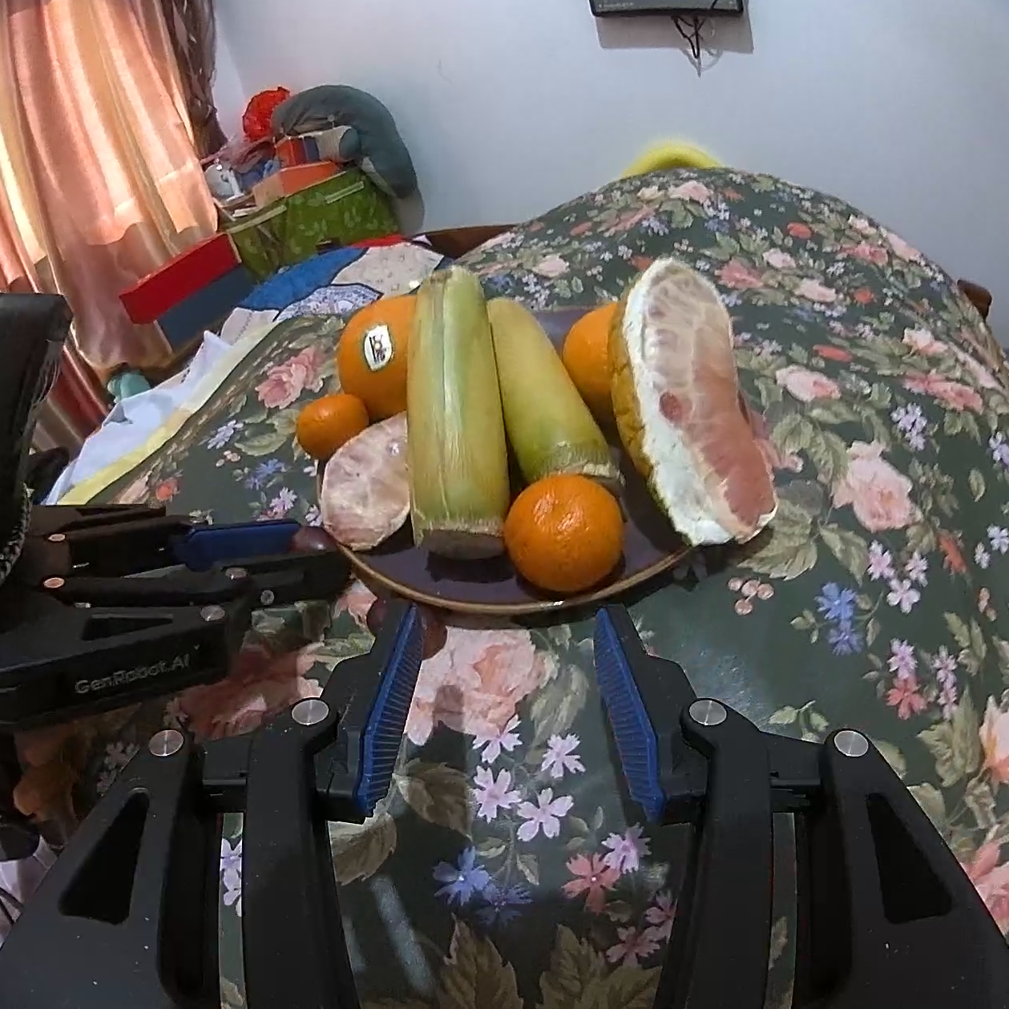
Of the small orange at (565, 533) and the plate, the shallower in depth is the small orange.
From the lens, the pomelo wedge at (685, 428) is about fifteen centimetres away.
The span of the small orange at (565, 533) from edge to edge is four centimetres.
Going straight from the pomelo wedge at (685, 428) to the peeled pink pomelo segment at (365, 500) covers twelve centimetres.
